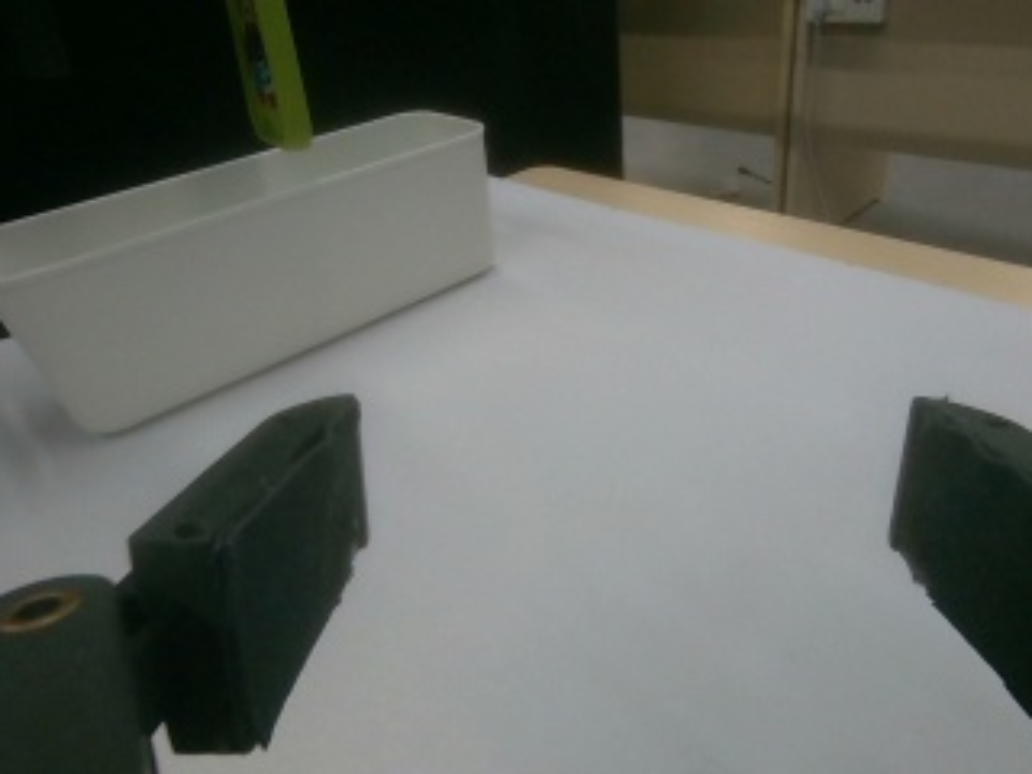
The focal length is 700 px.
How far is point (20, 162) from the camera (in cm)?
72.4
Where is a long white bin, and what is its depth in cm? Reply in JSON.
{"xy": [172, 282], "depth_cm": 34.4}
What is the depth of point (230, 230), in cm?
35.3
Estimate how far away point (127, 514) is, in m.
0.310
